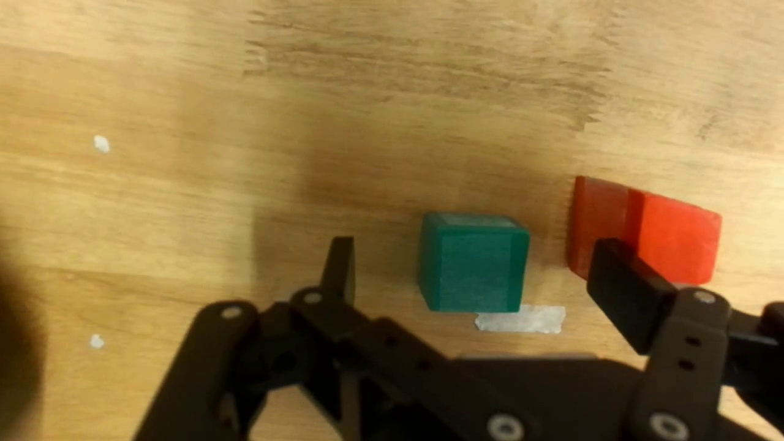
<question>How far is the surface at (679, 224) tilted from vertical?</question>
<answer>approximately 89 deg</answer>
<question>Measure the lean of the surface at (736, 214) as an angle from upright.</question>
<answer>approximately 90 deg</answer>
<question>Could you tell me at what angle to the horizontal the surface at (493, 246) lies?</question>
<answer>approximately 2 deg</answer>
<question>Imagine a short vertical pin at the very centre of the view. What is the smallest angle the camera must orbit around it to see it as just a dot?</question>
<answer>approximately 14 deg</answer>
